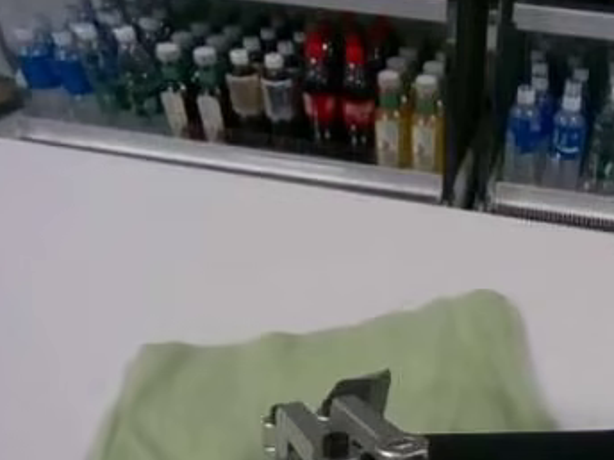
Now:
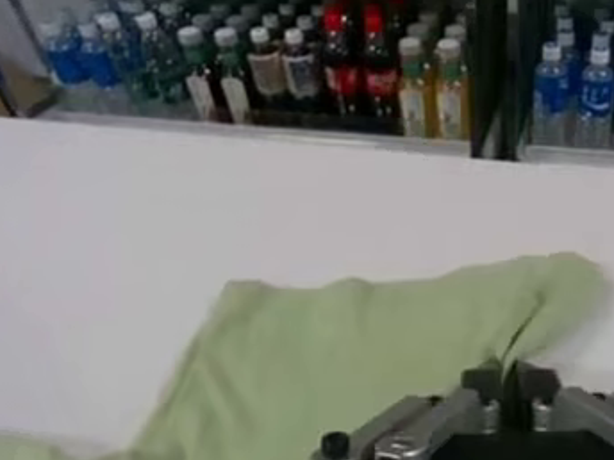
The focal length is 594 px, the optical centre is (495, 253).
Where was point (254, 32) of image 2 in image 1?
[234, 53]
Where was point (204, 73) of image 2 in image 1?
[179, 90]
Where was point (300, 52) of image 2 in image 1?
[279, 76]
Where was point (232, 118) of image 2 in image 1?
[205, 136]
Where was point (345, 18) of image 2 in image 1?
[326, 47]
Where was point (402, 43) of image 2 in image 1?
[381, 75]
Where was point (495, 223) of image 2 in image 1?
[468, 263]
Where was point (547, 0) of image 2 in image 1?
[523, 46]
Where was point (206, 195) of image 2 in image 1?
[188, 219]
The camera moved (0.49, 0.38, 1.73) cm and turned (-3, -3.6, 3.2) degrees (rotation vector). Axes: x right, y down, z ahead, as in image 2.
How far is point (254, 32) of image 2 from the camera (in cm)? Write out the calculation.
In image 1: (234, 53)
Lens distortion: small
Without the rotation = (234, 53) rotated by (3, 3.6, -3.2) degrees = (262, 37)
Shift in x = 262 - 254 = 8 px, too small to triangulate
Depth: about 107.0 cm
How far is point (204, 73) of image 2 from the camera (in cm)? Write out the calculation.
In image 1: (179, 90)
Lens distortion: small
Without the rotation = (179, 90) rotated by (3, 3.6, -3.2) degrees = (212, 78)
Shift in x = 212 - 204 = 8 px, too small to triangulate
Depth: about 113.9 cm
